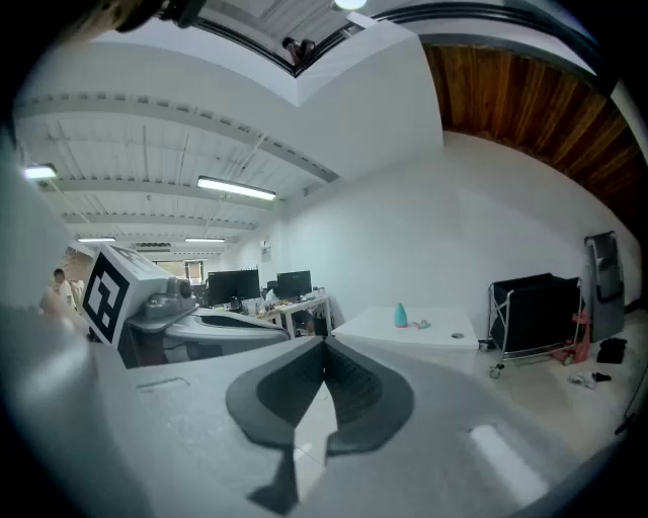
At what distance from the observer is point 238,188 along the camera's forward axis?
73.09 inches

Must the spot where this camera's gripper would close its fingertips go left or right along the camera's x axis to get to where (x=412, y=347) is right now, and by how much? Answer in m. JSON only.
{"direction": "right", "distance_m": 0.427}

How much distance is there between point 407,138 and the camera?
135.0 centimetres

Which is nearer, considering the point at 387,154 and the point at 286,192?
the point at 387,154

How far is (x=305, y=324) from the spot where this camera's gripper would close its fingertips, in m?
2.55

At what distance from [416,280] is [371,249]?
0.74 m

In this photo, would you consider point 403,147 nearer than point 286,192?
Yes

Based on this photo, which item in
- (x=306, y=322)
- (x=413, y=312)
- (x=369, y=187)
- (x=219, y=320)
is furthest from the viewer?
(x=306, y=322)

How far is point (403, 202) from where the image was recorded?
70.20 inches

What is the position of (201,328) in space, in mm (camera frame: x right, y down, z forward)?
(-107, 59, 104)

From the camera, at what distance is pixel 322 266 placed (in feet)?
8.80

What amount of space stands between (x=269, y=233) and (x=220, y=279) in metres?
2.11

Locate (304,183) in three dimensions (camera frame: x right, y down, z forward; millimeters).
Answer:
(-434, -1529, 2821)

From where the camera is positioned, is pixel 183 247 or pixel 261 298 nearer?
pixel 261 298

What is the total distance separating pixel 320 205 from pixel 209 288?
2.17 m

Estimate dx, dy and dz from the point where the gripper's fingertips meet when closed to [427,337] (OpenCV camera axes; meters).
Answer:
(0.522, 0.337, 0.535)

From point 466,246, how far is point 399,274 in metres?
0.87

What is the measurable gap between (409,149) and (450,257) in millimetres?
1419

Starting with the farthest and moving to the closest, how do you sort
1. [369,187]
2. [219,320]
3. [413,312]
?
[369,187] → [413,312] → [219,320]

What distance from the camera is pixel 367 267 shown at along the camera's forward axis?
2.15 meters

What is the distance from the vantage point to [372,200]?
6.752 feet

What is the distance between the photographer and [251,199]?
3.04m

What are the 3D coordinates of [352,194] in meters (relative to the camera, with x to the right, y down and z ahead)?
(0.418, -1.030, 2.255)

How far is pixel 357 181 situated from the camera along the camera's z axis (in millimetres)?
2184

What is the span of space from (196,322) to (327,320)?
245.9 centimetres

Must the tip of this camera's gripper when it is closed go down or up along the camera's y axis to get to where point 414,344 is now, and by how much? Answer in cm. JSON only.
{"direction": "down", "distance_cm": 35.5}

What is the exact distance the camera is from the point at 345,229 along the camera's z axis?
7.748ft
